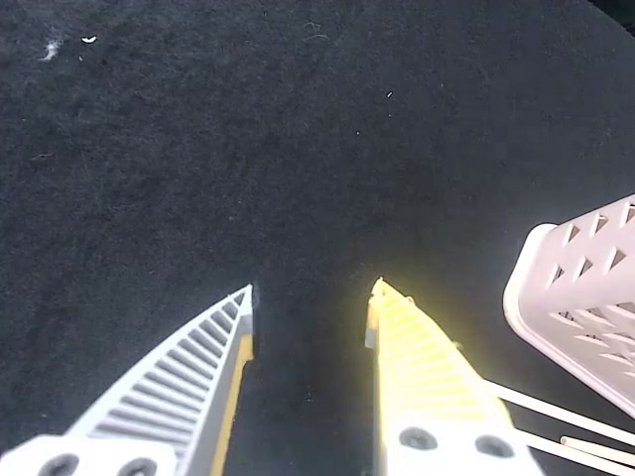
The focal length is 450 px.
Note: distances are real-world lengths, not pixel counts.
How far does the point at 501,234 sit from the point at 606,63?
162mm

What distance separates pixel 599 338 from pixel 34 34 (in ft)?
0.932

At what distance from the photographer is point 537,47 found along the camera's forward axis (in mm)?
290

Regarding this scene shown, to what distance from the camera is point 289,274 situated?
0.677 ft

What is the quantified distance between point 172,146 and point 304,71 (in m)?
0.082

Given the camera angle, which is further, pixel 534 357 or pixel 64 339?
pixel 534 357

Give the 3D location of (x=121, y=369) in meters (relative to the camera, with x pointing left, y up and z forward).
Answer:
(0.072, -0.054, 0.178)

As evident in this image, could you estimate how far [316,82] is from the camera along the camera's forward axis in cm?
23.9

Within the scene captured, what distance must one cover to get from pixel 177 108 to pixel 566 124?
0.229m

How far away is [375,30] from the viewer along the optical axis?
0.260 m

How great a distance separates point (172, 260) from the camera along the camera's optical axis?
19.5 cm

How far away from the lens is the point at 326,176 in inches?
8.88

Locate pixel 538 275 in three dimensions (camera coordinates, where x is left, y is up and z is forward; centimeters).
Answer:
(-11.3, -2.1, 22.1)

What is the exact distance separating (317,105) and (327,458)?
0.167m

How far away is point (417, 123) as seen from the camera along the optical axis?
9.80 inches

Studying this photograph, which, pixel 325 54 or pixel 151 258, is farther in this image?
pixel 325 54

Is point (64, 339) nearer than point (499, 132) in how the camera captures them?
Yes

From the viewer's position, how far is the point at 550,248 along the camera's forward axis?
0.226 meters

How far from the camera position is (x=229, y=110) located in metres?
0.221

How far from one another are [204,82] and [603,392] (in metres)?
0.250

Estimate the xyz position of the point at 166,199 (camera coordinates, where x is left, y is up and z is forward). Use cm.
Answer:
(6.2, 1.4, 20.1)
